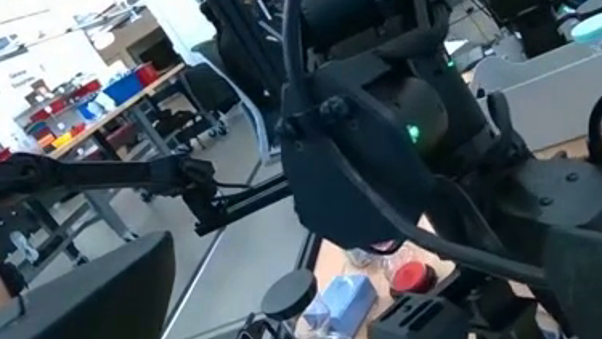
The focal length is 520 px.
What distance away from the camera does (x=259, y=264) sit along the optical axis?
105.62 inches

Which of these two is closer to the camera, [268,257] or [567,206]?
[567,206]

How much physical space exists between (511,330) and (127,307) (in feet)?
0.752

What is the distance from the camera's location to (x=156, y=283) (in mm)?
99

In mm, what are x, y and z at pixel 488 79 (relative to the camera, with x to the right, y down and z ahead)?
(234, -112, 640)

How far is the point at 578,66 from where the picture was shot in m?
0.489

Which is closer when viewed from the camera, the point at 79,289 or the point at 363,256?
the point at 79,289

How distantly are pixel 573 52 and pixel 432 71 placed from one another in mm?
477

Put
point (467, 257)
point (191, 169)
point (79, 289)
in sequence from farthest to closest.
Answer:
1. point (191, 169)
2. point (467, 257)
3. point (79, 289)

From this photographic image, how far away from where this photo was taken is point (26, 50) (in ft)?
15.024

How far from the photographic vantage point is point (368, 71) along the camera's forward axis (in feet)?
0.706

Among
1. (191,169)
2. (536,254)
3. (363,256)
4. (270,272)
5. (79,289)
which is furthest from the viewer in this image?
(270,272)

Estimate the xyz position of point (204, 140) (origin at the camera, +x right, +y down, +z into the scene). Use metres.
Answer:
(-0.968, -0.293, 5.307)

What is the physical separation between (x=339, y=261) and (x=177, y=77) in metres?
4.640

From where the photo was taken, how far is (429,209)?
240 millimetres

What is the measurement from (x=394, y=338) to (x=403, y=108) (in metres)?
0.117

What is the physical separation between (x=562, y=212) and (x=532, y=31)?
20.92 inches

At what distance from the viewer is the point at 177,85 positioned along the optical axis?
5014 mm

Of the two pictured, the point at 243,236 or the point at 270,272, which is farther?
the point at 243,236

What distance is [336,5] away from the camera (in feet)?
0.814

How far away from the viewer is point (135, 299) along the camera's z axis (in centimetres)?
9.1

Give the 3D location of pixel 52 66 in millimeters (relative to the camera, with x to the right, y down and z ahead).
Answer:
(-2206, -913, 4675)
